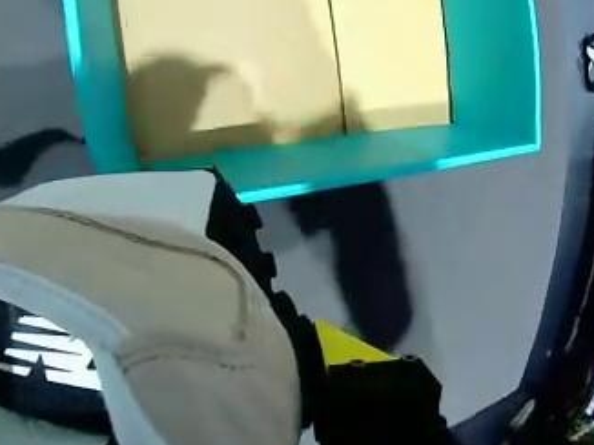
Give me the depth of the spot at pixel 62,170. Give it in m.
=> 0.330 meters
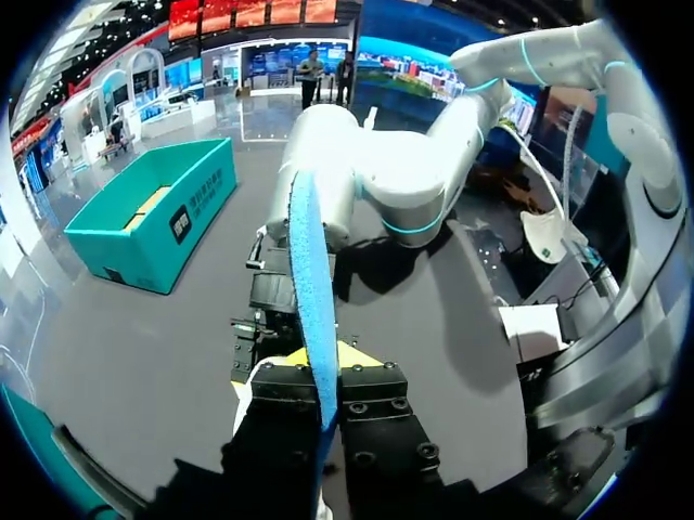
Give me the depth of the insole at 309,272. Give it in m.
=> 0.079 meters
